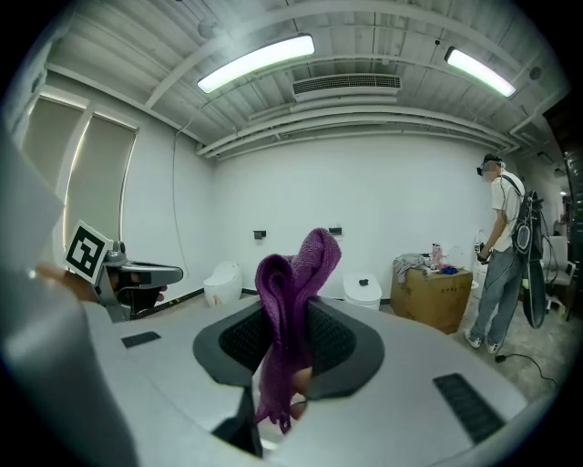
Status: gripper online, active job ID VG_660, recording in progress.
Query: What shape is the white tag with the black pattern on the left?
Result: Square
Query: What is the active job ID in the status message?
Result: The active job ID is VG_660.
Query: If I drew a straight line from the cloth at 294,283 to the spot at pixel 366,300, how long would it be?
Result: They're about 1.23 m apart.
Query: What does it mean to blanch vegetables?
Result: Boil briefly, then cool quickly
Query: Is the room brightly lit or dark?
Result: Brightly lit
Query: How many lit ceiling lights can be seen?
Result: Two
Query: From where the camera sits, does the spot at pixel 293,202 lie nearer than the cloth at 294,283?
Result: No.
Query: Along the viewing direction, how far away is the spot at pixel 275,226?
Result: Approximately 2.01 m.
